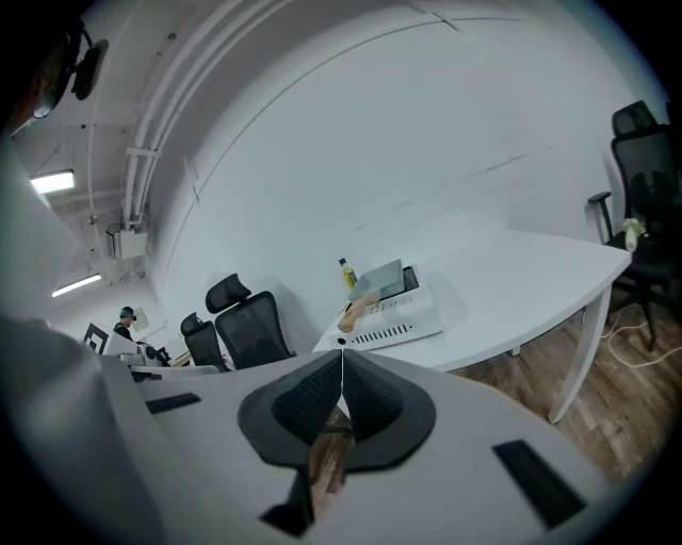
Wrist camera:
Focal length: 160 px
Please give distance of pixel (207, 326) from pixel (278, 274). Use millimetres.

Roughly 1032 mm in a straight line.

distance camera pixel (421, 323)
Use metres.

The depth is 0.289 m.

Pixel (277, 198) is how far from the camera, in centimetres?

93.6 cm or so.

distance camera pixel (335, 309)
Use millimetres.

It's 1018 mm away.

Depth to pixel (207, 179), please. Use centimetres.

It's about 112.3 cm away.

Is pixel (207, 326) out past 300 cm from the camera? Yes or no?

No

